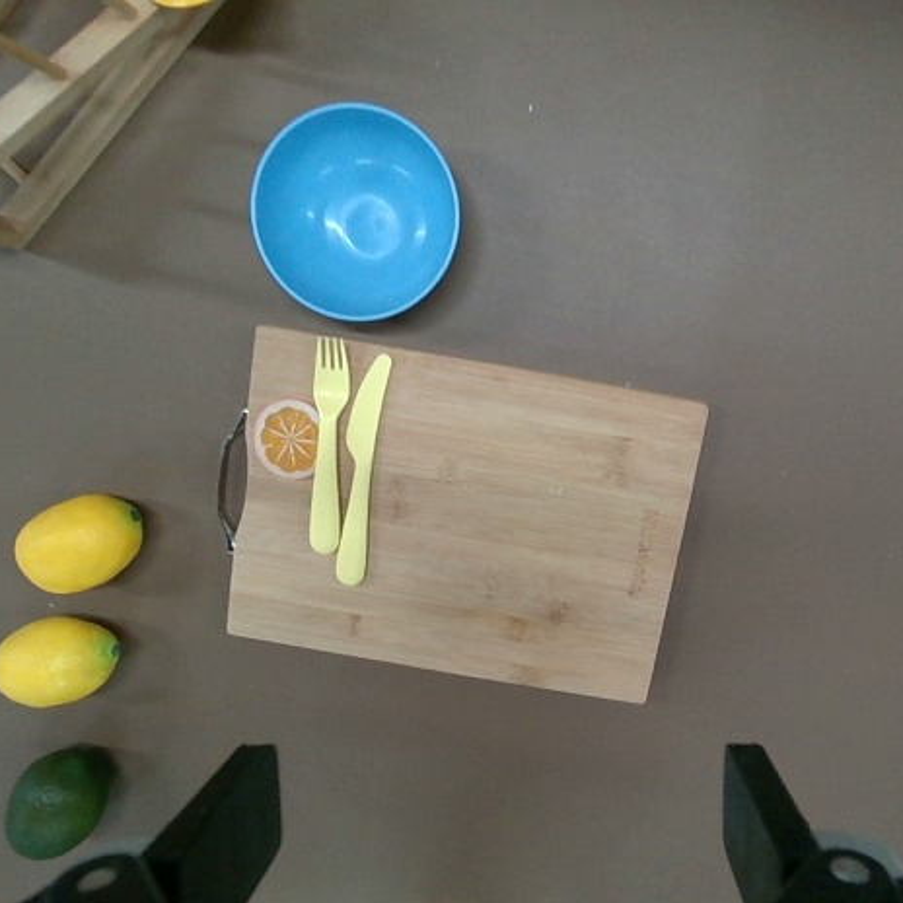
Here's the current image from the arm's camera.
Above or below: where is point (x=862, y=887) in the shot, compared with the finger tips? below
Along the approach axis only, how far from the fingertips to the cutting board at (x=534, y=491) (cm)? 39.6 cm
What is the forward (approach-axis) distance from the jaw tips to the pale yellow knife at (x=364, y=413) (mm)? 387 mm
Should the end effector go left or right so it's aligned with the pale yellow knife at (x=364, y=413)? left
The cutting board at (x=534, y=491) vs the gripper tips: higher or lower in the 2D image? higher
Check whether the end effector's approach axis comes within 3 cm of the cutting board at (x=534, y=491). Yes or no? yes
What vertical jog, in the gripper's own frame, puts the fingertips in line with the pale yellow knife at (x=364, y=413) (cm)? 7.3 cm up
